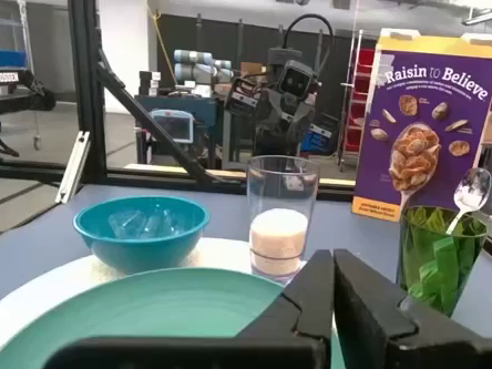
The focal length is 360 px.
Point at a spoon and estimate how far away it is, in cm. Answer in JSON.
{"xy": [472, 192], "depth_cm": 39.3}
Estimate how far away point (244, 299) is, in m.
0.36
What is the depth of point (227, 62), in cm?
333.7
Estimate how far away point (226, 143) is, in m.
3.07
